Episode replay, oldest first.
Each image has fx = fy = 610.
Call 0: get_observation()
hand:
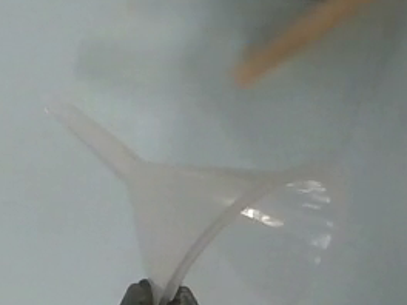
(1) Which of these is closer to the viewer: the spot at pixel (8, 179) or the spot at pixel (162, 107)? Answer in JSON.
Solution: {"estimate": "spot at pixel (162, 107)"}
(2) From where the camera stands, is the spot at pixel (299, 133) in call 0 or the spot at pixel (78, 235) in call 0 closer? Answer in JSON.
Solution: {"estimate": "spot at pixel (299, 133) in call 0"}
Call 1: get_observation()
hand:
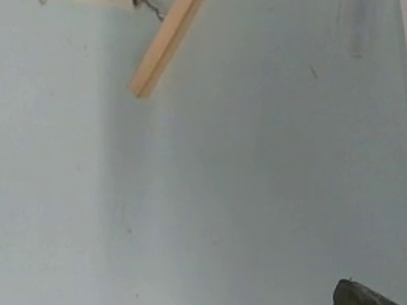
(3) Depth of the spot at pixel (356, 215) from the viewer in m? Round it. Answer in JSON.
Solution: {"estimate_m": 0.26}
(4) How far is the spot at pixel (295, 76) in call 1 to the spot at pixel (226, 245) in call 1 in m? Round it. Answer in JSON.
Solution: {"estimate_m": 0.08}
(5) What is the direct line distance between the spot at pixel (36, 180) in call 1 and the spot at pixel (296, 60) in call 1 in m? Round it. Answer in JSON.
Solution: {"estimate_m": 0.15}
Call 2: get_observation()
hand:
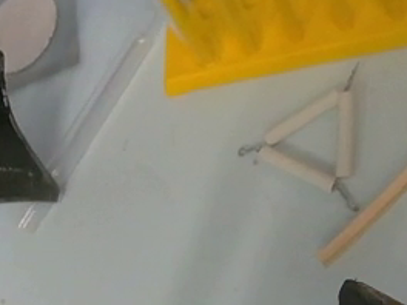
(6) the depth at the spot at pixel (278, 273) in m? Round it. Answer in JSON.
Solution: {"estimate_m": 0.37}
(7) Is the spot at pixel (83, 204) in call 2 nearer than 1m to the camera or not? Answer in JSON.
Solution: {"estimate": true}
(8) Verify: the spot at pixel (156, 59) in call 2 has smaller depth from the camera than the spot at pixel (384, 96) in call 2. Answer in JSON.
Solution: {"estimate": false}
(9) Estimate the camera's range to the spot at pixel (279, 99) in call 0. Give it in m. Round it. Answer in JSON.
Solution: {"estimate_m": 0.21}
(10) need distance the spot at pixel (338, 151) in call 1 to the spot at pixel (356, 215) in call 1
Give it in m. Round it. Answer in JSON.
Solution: {"estimate_m": 0.03}
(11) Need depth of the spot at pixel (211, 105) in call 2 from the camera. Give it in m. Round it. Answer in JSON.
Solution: {"estimate_m": 0.44}
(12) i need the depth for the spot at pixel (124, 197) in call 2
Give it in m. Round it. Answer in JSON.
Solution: {"estimate_m": 0.44}
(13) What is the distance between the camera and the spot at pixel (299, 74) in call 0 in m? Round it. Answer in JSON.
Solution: {"estimate_m": 0.21}
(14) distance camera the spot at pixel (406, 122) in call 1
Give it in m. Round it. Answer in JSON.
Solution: {"estimate_m": 0.25}
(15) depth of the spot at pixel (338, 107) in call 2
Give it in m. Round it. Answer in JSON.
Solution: {"estimate_m": 0.40}
